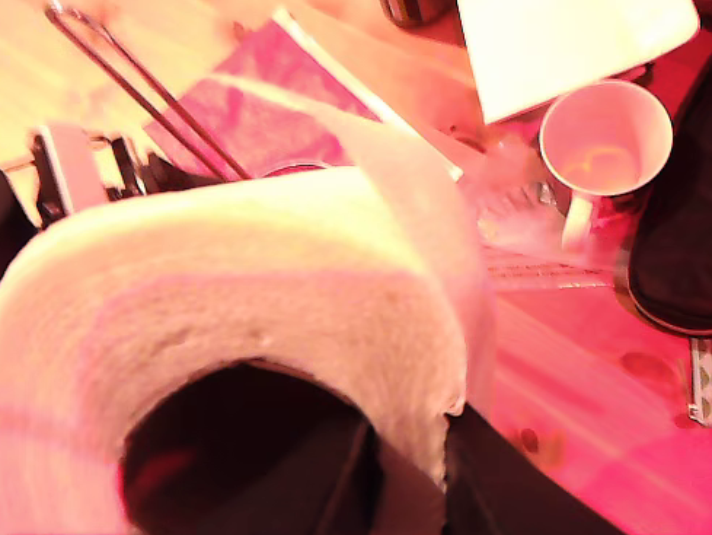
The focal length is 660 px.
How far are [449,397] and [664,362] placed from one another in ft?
1.27

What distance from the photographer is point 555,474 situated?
1.449ft

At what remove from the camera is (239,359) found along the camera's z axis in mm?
116

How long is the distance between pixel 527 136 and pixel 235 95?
26.8 centimetres

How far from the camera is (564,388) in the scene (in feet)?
1.50

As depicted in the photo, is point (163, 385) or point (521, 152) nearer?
point (163, 385)

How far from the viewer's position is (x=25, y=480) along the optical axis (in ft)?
0.39

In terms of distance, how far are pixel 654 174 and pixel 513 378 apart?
16.9cm

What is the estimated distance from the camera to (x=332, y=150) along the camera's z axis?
1.856ft

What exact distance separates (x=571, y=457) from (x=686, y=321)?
119 millimetres

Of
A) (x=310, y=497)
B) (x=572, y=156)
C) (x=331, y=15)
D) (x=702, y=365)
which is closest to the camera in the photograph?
(x=310, y=497)

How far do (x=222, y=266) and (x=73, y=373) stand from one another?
34 mm

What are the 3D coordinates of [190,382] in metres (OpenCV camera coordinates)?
(-0.030, 0.021, 0.120)

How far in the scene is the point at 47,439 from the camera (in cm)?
12.0

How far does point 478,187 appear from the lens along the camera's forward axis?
0.52m

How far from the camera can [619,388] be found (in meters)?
0.45

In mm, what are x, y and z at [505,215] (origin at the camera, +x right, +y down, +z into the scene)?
(117, -41, 507)

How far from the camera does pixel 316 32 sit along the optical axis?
0.61 metres

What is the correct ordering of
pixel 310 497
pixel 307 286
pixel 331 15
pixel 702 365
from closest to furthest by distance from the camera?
1. pixel 310 497
2. pixel 307 286
3. pixel 702 365
4. pixel 331 15

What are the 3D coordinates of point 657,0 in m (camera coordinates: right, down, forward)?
(0.197, -0.174, 0.424)

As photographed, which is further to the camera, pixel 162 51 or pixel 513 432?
pixel 162 51

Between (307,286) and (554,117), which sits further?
(554,117)

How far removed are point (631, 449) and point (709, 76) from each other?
26.7 cm
